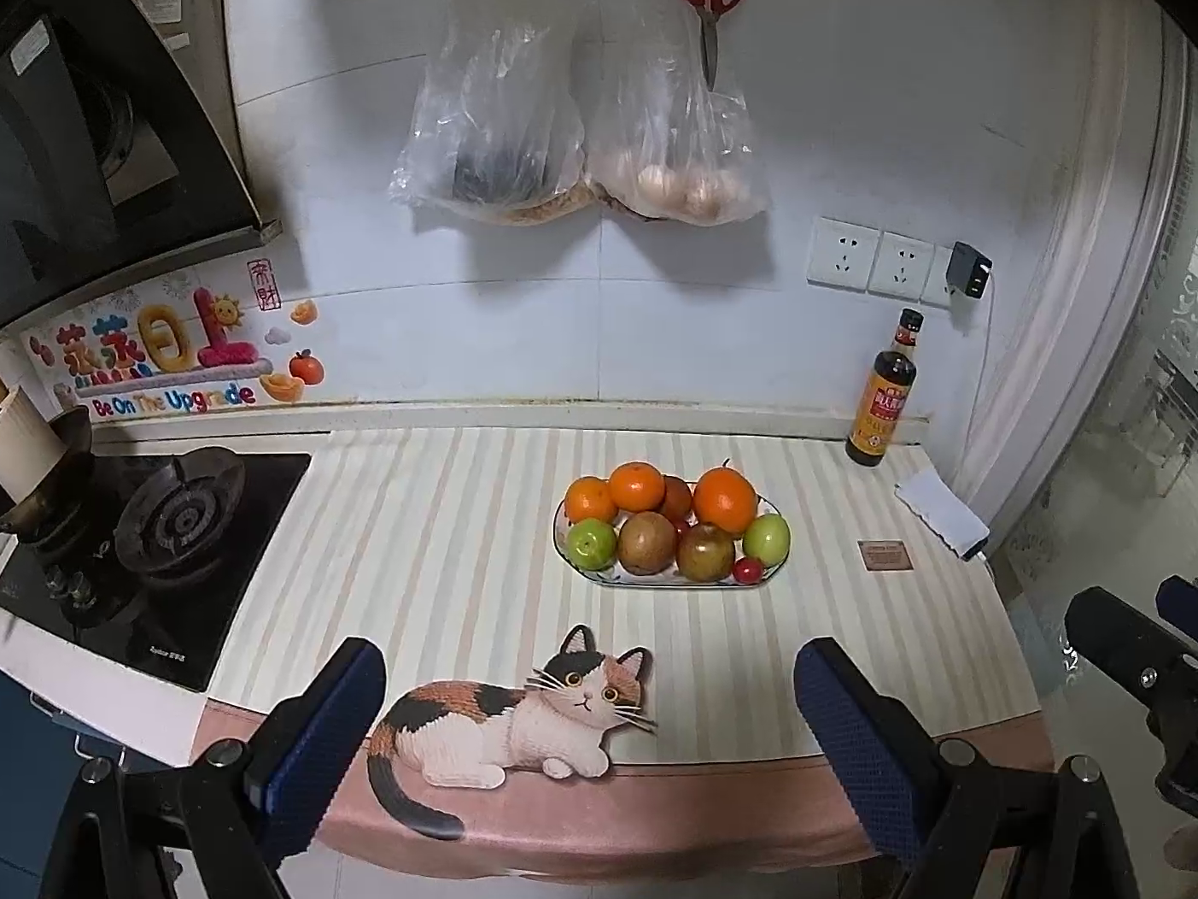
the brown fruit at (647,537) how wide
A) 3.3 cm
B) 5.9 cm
B
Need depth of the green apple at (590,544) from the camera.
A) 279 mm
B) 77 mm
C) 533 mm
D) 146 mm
C
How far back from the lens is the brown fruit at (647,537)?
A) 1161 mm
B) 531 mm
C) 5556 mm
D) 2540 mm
B
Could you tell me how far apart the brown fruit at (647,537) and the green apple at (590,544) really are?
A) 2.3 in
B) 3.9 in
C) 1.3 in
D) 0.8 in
A
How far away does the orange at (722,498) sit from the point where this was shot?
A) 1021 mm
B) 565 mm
B
